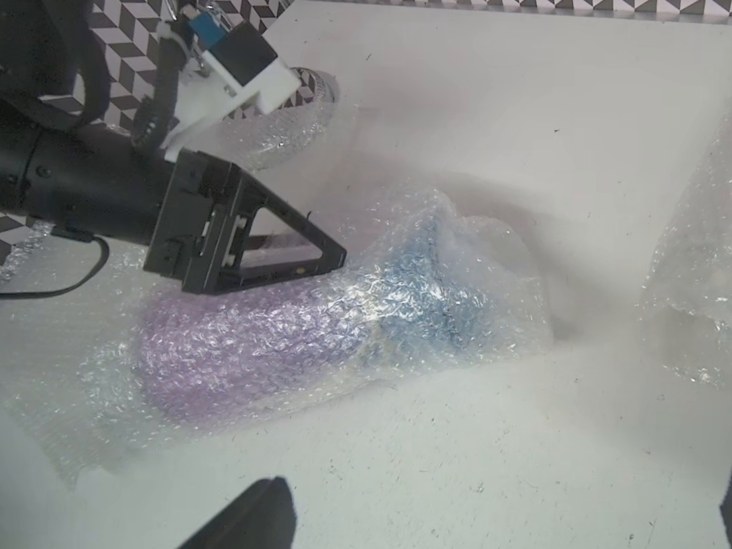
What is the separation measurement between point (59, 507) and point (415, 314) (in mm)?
337

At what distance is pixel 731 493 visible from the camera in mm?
79

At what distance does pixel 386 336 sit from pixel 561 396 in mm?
119

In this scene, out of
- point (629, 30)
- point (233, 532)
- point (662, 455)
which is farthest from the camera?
point (629, 30)

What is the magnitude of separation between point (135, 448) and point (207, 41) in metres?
0.30

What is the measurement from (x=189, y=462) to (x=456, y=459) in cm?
21.0

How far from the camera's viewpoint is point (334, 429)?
33.9 cm

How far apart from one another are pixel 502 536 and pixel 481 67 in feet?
1.37

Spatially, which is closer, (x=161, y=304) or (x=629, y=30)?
(x=161, y=304)

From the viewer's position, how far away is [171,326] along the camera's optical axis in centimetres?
30.8

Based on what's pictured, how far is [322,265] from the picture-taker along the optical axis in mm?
277

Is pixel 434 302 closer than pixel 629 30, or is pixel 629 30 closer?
pixel 434 302

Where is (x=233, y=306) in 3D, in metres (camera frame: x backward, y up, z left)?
(-0.293, -0.017, 0.075)

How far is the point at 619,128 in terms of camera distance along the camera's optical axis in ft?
1.15

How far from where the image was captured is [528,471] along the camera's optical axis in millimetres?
266

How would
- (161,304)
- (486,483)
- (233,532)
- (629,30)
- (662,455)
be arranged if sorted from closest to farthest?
1. (233,532)
2. (662,455)
3. (486,483)
4. (161,304)
5. (629,30)

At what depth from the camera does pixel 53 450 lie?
0.45m

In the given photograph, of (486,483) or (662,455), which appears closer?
(662,455)

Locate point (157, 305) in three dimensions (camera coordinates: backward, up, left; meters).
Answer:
(-0.323, -0.017, 0.128)

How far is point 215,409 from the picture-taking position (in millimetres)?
325

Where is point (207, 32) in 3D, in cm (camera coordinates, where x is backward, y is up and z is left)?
(-27.2, 13.0, 8.7)

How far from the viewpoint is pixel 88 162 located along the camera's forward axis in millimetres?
263
